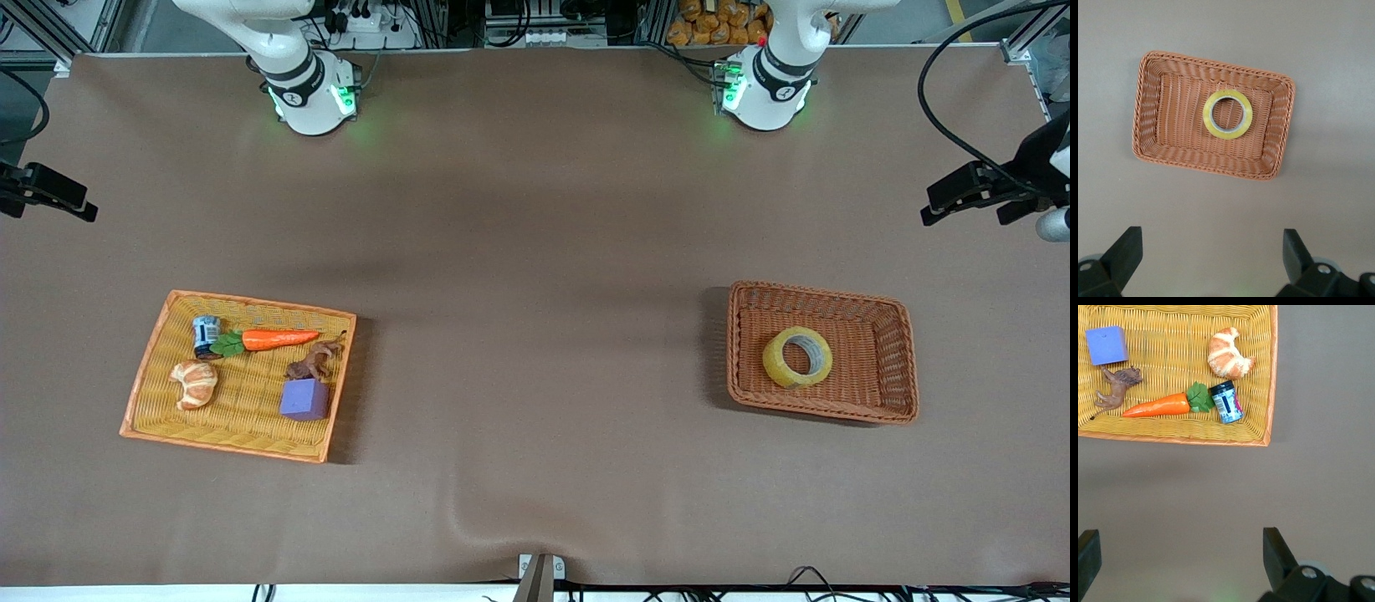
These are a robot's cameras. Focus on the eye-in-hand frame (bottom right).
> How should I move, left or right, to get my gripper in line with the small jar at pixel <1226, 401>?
right
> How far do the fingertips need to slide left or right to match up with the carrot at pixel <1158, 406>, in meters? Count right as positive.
-0.072
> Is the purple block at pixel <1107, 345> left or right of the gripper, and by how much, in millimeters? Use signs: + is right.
-158
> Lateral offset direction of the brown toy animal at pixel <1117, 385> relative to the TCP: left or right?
left
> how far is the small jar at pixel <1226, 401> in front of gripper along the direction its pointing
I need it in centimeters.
38.7
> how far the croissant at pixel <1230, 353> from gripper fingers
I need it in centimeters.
42.2
